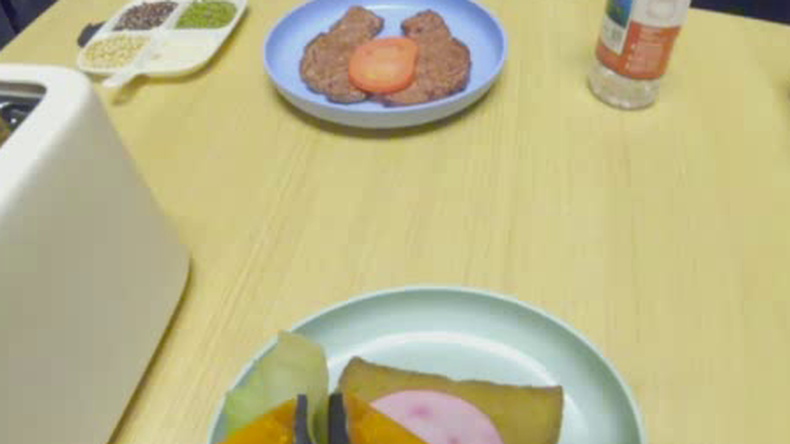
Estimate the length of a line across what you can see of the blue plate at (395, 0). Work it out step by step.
True size ≈ 21.5 cm
Edges: (264, 55), (506, 55)
Size in pixels = 506 − 264 = 242 px
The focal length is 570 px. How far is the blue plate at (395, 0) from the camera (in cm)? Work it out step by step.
Distance = focal length × true size ÷ size in pixels = 570 × 21.5 ÷ 242 = 50.6 cm
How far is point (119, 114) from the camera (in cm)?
49.1
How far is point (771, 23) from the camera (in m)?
0.508
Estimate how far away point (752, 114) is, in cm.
41.0
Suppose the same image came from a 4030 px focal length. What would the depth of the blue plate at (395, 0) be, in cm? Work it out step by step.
Distance = focal length × true size ÷ size in pixels = 4030 × 21.5 ÷ 242 = 358.0 cm
